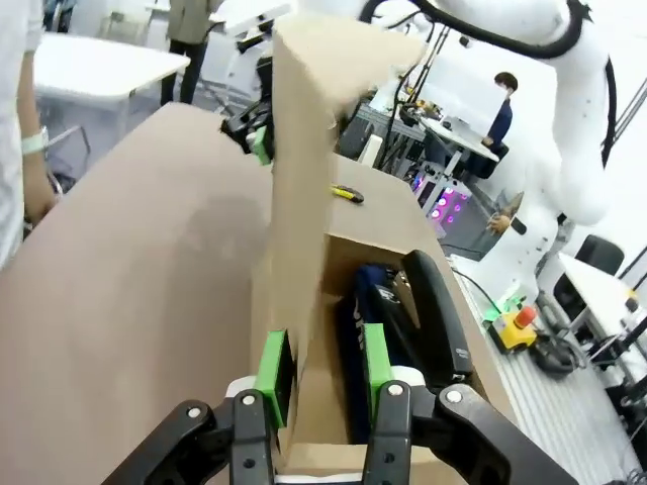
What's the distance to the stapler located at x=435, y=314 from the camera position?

0.9 ft

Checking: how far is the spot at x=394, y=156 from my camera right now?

7.7 ft

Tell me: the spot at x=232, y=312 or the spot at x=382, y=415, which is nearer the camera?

The spot at x=382, y=415

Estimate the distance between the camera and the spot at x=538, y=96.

8.9 ft

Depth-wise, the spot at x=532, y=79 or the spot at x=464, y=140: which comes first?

The spot at x=464, y=140

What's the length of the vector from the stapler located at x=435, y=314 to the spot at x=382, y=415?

0.6 ft

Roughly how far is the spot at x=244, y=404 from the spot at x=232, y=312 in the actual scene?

0.9 ft

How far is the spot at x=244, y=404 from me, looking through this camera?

0.3 ft

